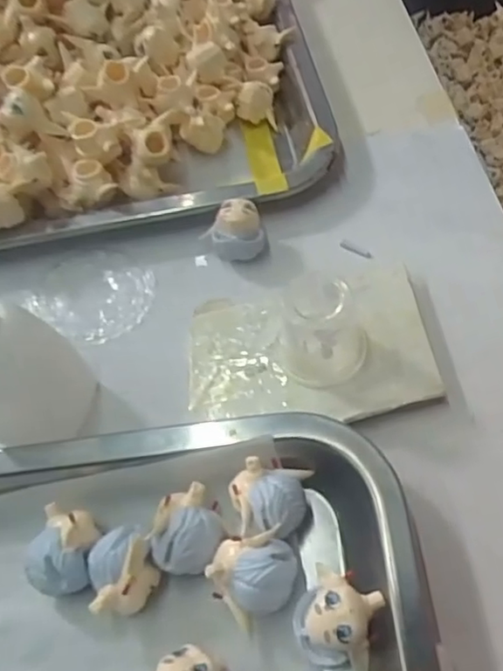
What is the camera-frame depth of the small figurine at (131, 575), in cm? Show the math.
Edge pixels: (146, 536), (96, 614)
Real span parallel to the image plane ≈ 3.1 cm
Span in the image = √((146 − 96)² + (614 − 536)²) = 93 px
Focal length ≈ 600 px
Distance from the camera = focal length × real span ÷ span in the image = 600 × 3.1 ÷ 93 = 20.0 cm
